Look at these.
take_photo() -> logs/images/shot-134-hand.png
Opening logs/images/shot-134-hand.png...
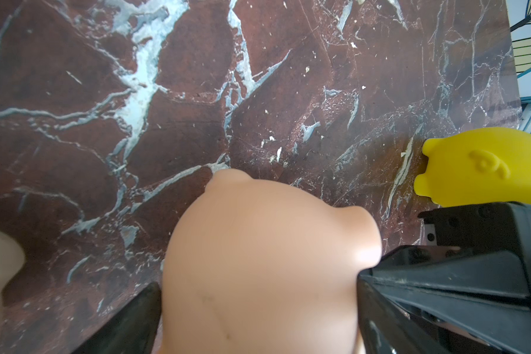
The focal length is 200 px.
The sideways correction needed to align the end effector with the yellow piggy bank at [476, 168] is 22 centimeters to the right.
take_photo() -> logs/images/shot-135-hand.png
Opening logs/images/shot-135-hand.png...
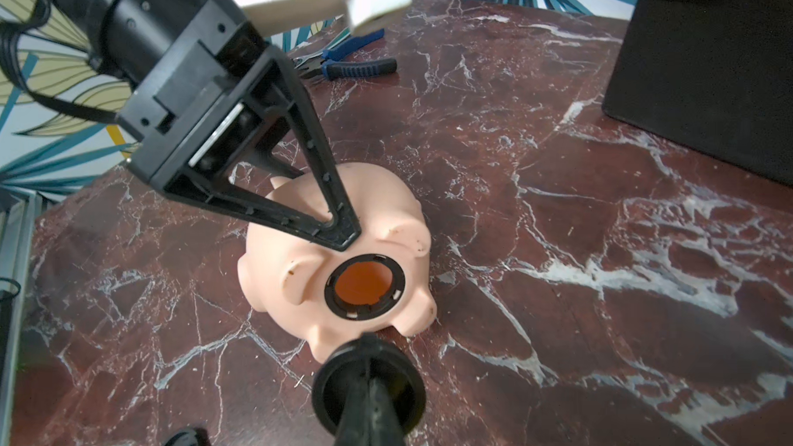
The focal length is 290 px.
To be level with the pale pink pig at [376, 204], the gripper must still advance 8 centimeters.
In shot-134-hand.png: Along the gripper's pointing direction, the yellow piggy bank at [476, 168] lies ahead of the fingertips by 12 centimeters.
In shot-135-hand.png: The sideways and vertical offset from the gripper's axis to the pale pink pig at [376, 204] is 0 centimeters to the right and 3 centimeters up.
